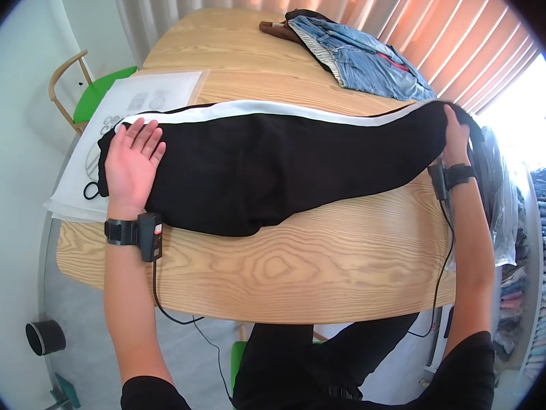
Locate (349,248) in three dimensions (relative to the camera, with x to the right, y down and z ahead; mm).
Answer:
(143, 80, 368)

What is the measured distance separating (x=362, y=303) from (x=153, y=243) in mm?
371

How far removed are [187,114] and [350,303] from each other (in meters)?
0.483

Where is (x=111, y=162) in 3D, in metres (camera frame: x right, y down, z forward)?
(-0.221, -0.061, 0.222)

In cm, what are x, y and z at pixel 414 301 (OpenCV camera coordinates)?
(32.7, 21.4, 36.1)

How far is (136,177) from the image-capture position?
0.857 feet

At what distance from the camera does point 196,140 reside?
34.8 centimetres

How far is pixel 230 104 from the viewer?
15.91 inches

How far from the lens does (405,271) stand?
37.0 cm

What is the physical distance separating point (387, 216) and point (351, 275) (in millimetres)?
154

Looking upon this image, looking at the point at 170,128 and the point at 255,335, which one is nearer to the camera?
the point at 170,128

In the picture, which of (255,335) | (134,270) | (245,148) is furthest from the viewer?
(255,335)

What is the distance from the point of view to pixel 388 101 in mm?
561

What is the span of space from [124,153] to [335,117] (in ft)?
1.408

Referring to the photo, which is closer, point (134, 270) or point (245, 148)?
point (134, 270)

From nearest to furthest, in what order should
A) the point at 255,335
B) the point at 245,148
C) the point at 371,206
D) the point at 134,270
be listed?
the point at 134,270 → the point at 245,148 → the point at 371,206 → the point at 255,335

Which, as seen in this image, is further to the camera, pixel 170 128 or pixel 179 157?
pixel 170 128

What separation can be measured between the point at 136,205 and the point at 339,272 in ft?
1.148

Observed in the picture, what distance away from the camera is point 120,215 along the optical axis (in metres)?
0.234

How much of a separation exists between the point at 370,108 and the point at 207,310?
2.077 feet

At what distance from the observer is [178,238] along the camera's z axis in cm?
32.1

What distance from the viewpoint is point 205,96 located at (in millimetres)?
430

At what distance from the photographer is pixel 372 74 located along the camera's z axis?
22.87 inches
